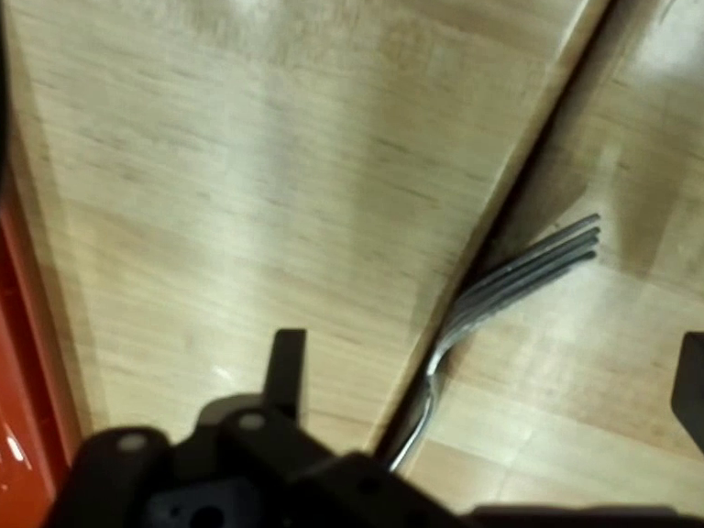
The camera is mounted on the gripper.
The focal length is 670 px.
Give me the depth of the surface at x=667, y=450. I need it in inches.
8.6 inches
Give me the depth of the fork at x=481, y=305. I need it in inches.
7.5 inches
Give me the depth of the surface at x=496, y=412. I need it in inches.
8.5 inches
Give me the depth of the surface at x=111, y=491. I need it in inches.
3.8 inches
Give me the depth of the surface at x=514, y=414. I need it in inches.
8.5 inches
